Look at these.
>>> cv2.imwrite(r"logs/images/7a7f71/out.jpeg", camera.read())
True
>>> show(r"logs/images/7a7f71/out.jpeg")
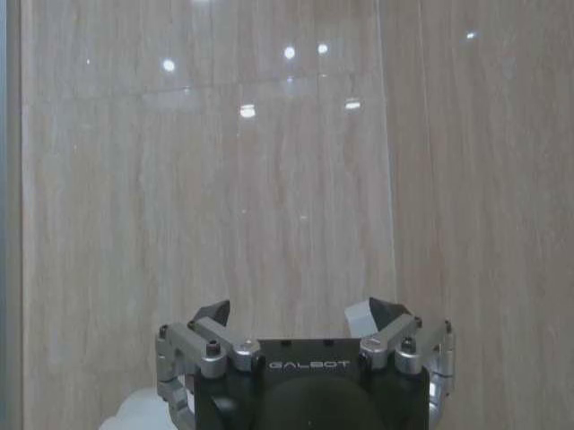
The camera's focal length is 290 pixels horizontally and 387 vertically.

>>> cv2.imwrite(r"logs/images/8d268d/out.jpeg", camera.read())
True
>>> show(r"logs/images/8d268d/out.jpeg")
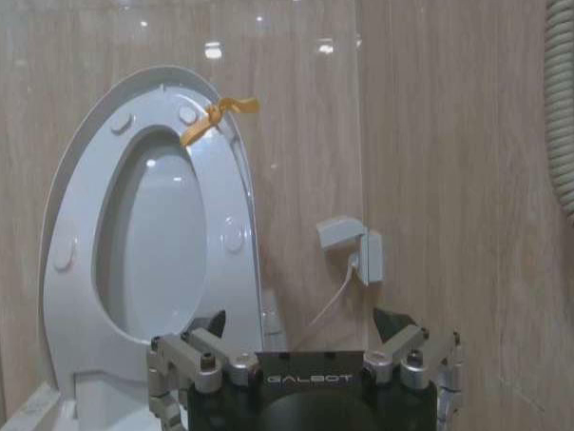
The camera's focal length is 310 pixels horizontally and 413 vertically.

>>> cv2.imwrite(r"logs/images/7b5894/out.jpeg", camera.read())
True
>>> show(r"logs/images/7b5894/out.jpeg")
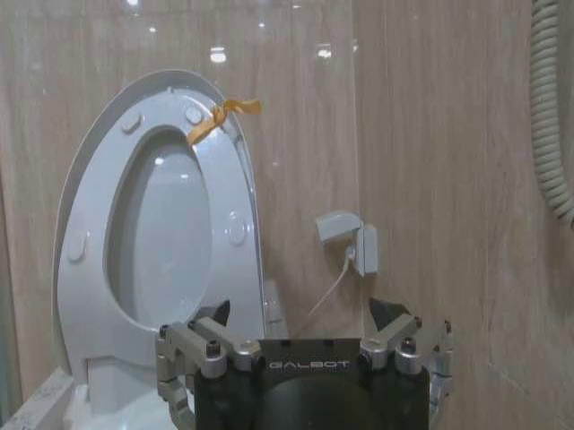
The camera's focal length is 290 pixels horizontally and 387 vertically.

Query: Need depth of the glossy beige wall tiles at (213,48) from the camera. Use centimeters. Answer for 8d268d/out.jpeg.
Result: around 86.6 cm
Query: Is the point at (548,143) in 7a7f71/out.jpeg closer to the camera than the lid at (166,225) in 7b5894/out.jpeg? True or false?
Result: true
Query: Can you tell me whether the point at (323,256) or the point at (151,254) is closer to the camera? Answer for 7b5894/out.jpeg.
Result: the point at (151,254)
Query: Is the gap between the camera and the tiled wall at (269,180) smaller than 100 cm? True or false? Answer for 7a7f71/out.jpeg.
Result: true
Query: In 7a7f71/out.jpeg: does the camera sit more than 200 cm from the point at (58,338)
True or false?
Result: false
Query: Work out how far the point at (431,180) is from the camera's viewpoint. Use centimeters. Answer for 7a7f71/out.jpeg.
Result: around 55.6 cm
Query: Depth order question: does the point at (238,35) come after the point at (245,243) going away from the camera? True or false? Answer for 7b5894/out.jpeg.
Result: true
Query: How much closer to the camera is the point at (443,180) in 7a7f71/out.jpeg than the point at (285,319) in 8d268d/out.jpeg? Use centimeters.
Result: 35.0 cm
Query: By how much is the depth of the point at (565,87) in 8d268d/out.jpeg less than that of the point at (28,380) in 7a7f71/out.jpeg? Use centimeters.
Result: 53.2 cm
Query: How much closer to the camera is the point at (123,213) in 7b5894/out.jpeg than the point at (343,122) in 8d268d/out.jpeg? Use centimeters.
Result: 33.8 cm
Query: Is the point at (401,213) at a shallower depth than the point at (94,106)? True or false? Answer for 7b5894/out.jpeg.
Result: true
